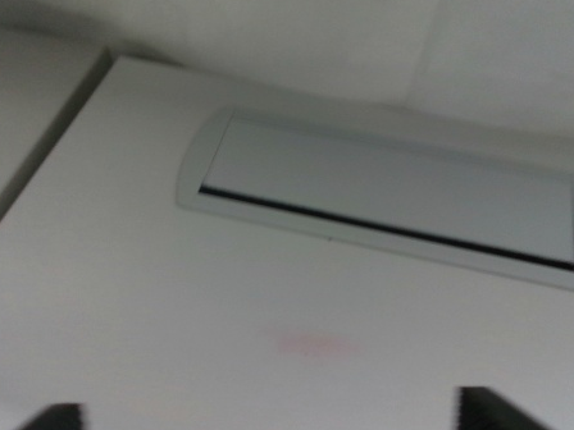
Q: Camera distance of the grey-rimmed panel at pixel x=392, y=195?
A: 0.466m.
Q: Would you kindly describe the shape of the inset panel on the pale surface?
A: It is a long, narrow strip with straight long sides.
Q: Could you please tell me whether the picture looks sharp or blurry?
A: The picture looks rather soft and blurry.
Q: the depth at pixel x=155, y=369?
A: 0.380m.
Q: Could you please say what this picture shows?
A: It shows a tilted, dim view of a pale, flat surface with a long grey-rimmed panel set into it, a faint pinkish mark, and dark blurry shapes at the bottom corners.
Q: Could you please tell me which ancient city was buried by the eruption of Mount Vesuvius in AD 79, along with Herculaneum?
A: The city was Pompeii.
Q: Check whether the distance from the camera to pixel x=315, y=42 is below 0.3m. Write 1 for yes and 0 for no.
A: 0
